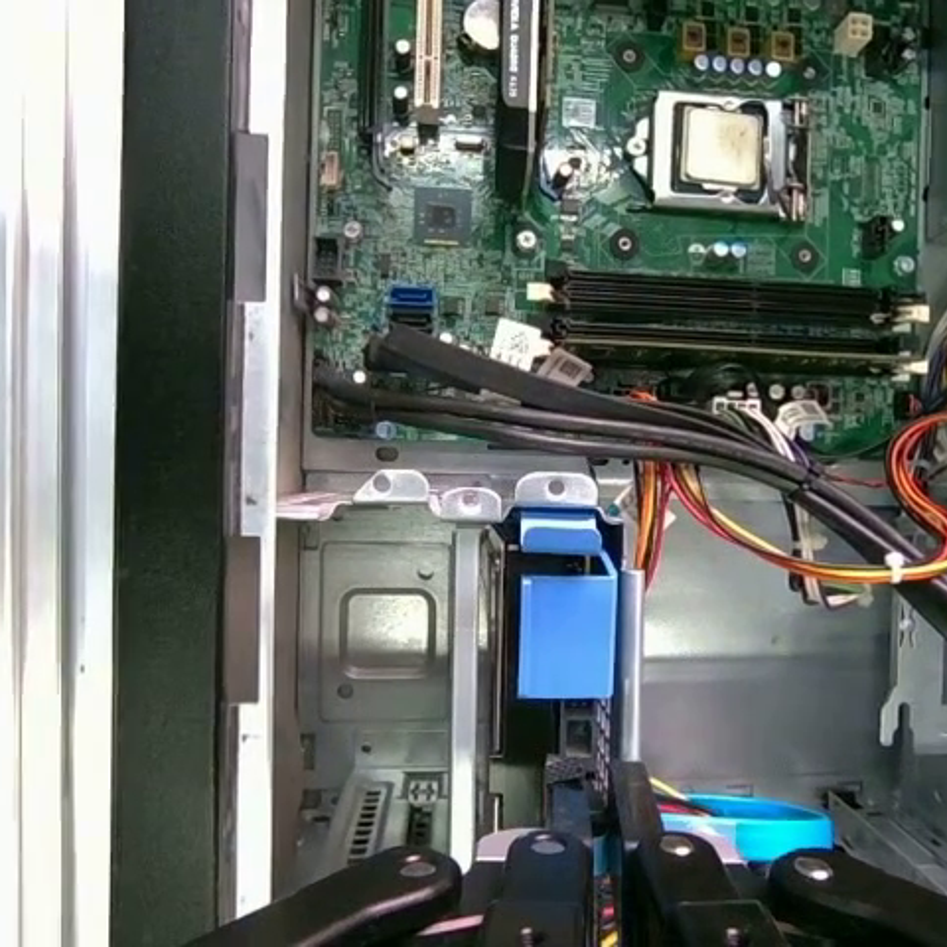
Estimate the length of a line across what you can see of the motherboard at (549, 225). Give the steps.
Physical span: about 24.4 cm
Opposite edges: (312, 225), (918, 225)
Span in the image = 918 - 312 = 606 px
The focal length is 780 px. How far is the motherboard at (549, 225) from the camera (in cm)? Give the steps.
Distance from the camera = focal length * physical span / span in the image = 780 * 24.4 / 606 = 31.4 cm
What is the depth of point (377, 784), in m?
0.298
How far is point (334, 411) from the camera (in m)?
0.269
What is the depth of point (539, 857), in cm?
10.6
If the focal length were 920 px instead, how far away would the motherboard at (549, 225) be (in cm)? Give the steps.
Distance from the camera = focal length * physical span / span in the image = 920 * 24.4 / 606 = 37.0 cm
